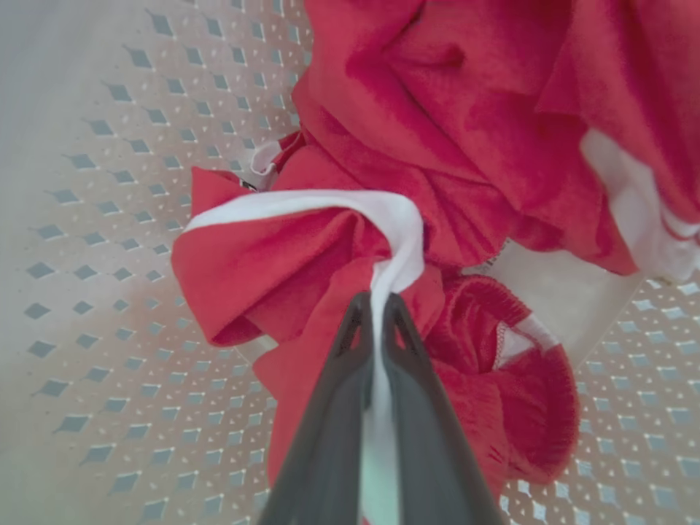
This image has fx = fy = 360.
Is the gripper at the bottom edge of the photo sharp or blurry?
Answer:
Blurry
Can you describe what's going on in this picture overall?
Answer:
The camera looks down into a pale basket with many small diamond-shaped holes. Crumpled red fabric with white trim lies inside it. A dark gripper reaches in from the bottom, over a white strip of the fabric.
Estimate the camera's range to the perforated basket floor at <101, 292>.
Answer:
About 0.154 m.
What's the difference between how far the point at <285, 33> is and how far the point at <84, 106> is from the camera?
Answer:
About 0.037 m.
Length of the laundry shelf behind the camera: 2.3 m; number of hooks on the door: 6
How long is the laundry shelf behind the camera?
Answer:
2.3 m
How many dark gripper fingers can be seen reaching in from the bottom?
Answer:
Two
Measure how far the point at <9, 411> and the perforated basket floor at <101, 292> are from each other.
Answer:
About 0.050 m.
